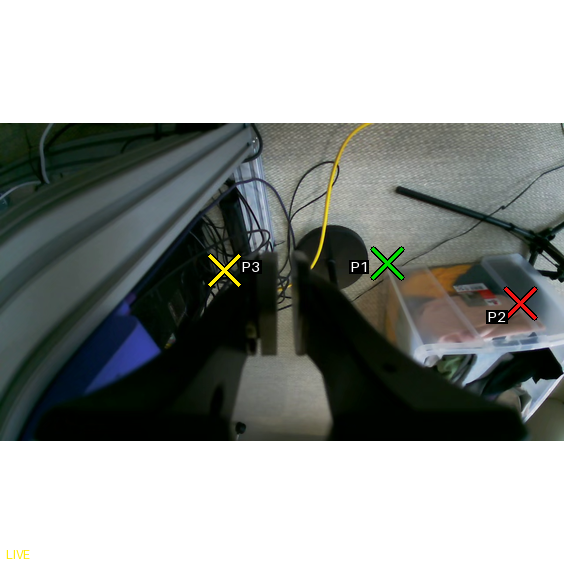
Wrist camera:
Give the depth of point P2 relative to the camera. 22.6 inches from the camera.
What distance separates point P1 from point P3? I get 20.0 inches.
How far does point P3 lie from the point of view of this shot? It's about 30.3 inches away.
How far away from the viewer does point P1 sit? Point P1 sits about 29.5 inches away.
